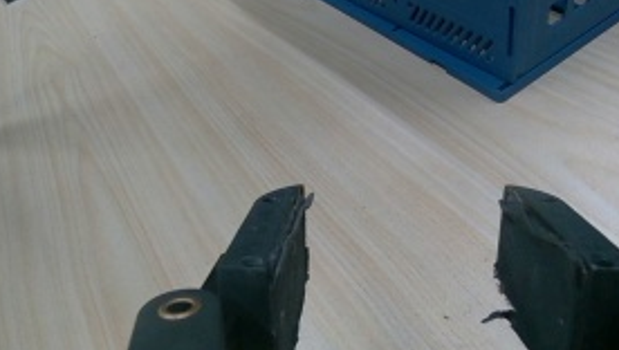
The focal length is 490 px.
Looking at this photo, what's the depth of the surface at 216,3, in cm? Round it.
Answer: Roughly 37 centimeters.
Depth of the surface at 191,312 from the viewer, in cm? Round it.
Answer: Approximately 7 centimeters.
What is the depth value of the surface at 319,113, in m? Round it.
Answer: 0.26 meters.
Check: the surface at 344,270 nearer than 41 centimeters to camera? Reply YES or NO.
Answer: YES
